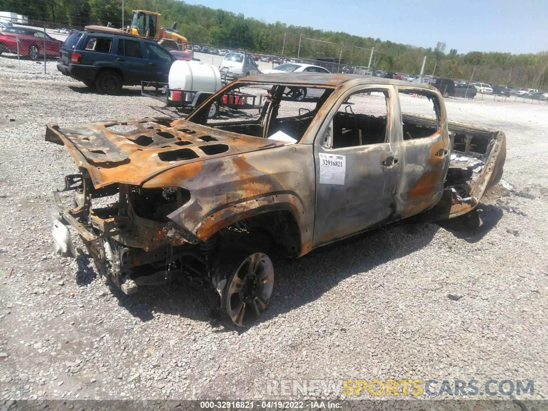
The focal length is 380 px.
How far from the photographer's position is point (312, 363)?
2.67m

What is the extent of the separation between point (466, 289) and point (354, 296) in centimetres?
119

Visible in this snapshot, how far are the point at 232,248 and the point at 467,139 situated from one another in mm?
4782

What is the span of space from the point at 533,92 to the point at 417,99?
28906mm

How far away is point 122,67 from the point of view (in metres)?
12.4

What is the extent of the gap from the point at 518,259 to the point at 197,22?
7437cm

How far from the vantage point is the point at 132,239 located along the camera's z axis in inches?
104

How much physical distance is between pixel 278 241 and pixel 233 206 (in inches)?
31.3

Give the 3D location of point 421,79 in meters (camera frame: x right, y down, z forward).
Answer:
(11.39, -9.78, 29.34)

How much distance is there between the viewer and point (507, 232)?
17.0 ft

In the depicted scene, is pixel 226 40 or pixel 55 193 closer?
pixel 55 193

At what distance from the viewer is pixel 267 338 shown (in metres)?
2.88

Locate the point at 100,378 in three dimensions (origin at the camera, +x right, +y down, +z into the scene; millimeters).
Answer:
(-1094, 1091, 2396)

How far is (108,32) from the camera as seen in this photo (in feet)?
43.1

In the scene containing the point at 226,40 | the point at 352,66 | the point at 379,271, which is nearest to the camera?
the point at 379,271

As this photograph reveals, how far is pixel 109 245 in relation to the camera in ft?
9.15

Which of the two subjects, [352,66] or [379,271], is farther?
[352,66]

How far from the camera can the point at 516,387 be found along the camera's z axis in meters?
2.62

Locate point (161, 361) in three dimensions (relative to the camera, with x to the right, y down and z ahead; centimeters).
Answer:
(-76, 106, 258)

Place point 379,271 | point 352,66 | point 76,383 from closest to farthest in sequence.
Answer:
point 76,383 → point 379,271 → point 352,66

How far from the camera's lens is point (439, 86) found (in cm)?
3253

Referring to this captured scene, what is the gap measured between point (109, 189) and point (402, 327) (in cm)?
265

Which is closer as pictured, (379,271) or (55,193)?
(55,193)
